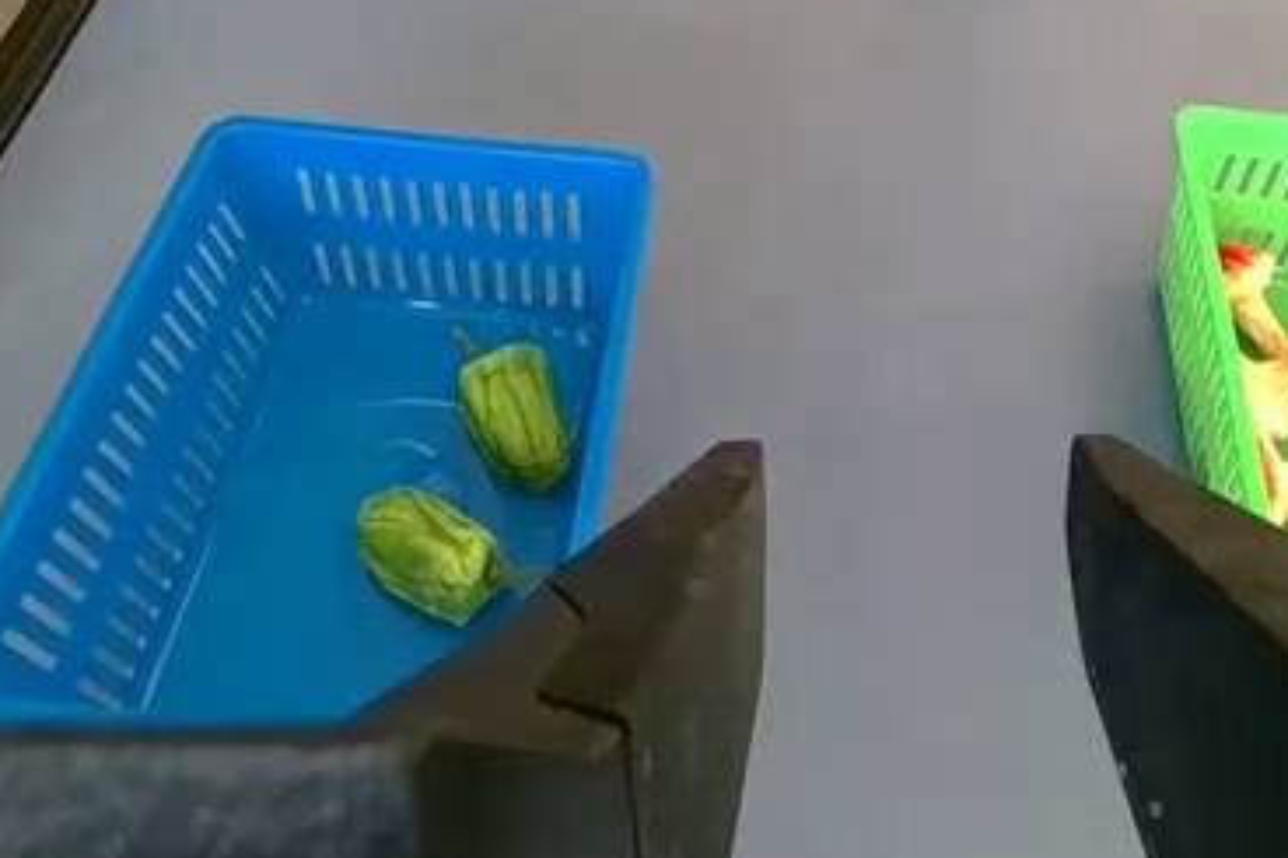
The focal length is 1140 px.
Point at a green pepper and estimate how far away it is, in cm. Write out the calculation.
Location: (512, 418)
Edges: (495, 351), (533, 489)
Apparent span = sqrt((533 - 495)^2 + (489 - 351)^2) = 143 px
Real span ≈ 3.6 cm
Distance from the camera = focal length * real span / apparent span = 1140 * 3.6 / 143 = 28.7 cm
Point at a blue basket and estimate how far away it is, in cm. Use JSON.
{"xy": [169, 600], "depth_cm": 26.0}
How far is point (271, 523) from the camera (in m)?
0.279
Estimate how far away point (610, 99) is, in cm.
38.7
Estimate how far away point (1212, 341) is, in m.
0.282
